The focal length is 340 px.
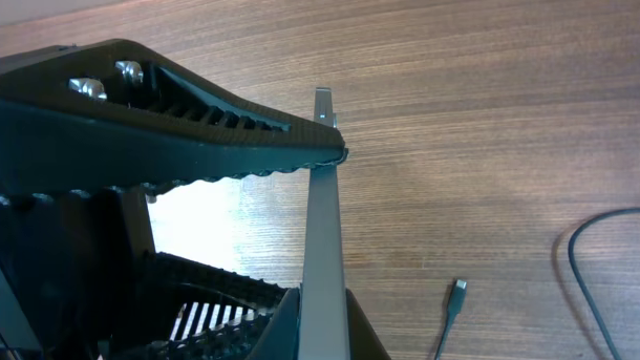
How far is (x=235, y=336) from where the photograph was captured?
12.4cm

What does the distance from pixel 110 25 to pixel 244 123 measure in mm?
543

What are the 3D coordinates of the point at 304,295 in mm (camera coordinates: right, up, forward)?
(-3, -25, 75)

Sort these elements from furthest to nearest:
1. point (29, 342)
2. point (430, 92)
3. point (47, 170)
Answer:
1. point (430, 92)
2. point (29, 342)
3. point (47, 170)

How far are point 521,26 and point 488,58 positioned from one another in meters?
0.051

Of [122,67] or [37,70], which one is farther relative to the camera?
[122,67]

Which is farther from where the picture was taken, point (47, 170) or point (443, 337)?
point (443, 337)

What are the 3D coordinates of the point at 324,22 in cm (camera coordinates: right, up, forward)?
(0.6, 19.6, 42.2)

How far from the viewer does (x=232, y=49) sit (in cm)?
44.2

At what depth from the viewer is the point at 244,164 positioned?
0.083 m

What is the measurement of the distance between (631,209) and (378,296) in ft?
0.788

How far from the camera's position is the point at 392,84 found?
38.2 centimetres

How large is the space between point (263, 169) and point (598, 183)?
35.5 cm

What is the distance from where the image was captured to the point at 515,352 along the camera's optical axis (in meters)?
0.293

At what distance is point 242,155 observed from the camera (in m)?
0.083

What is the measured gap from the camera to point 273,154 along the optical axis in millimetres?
86

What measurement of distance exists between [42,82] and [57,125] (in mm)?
11

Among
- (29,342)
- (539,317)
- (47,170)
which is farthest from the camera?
(539,317)

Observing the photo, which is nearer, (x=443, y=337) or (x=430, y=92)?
(x=443, y=337)

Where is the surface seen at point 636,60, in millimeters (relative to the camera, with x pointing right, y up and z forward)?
(313, 118, 333)

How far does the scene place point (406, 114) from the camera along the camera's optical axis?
0.369 m

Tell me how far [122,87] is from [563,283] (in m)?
0.360

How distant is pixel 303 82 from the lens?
40.7cm
